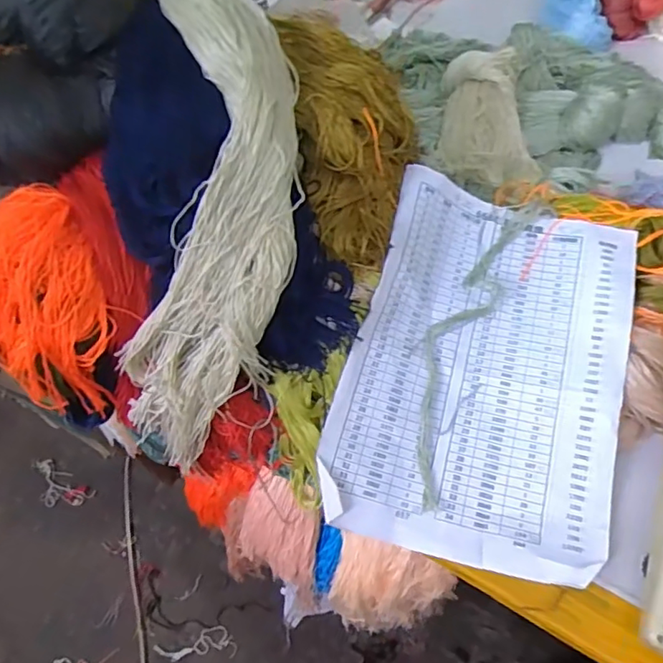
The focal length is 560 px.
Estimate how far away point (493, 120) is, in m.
0.60
